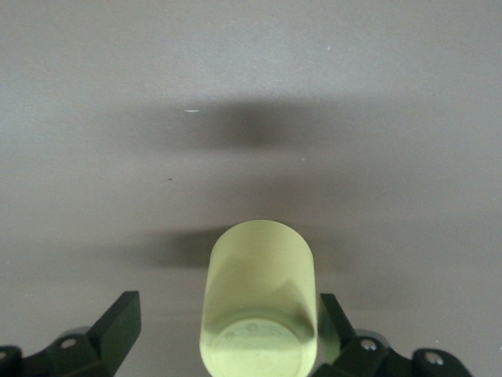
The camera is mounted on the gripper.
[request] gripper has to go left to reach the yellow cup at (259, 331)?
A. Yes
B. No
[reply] B
